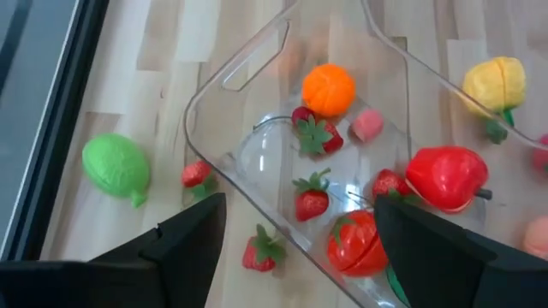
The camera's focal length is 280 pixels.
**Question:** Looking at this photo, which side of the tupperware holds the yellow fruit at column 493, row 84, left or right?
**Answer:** right

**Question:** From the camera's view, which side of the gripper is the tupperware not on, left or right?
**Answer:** left

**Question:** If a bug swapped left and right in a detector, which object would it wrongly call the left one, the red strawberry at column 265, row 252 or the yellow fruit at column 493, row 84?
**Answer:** the yellow fruit

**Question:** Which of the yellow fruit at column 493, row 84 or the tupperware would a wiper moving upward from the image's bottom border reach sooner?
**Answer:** the yellow fruit

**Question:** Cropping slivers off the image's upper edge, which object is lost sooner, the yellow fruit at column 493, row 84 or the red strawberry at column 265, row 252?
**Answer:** the yellow fruit

